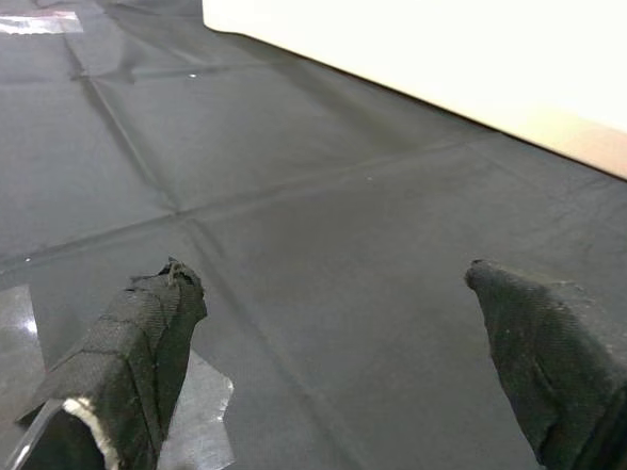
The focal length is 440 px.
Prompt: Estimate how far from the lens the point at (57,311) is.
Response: 0.167 meters.

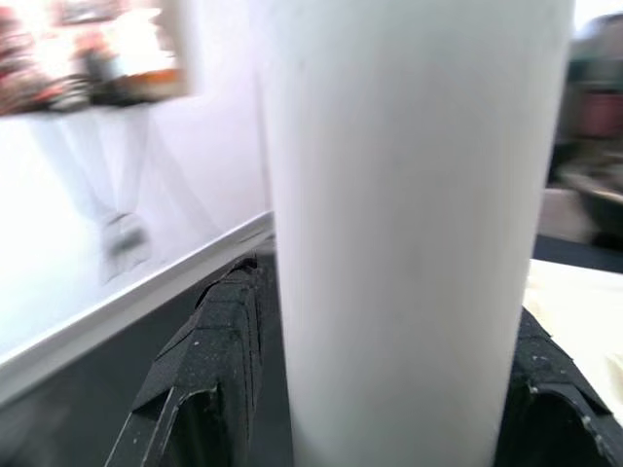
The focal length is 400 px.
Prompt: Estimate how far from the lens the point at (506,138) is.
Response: 0.047 meters.

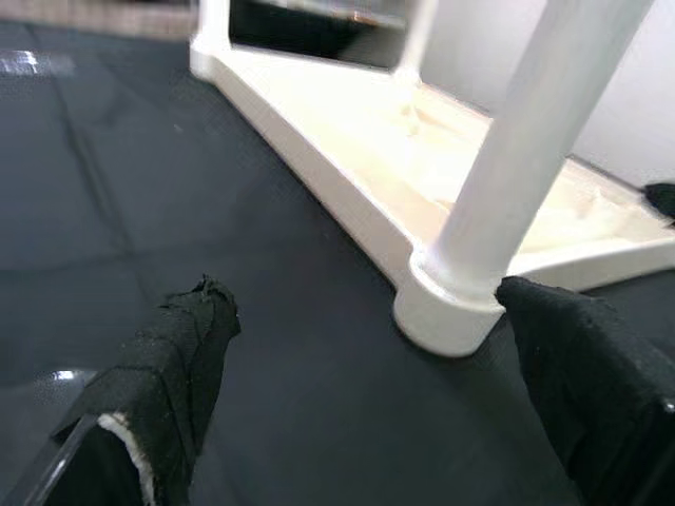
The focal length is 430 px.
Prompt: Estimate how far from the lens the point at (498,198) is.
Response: 0.178 meters.

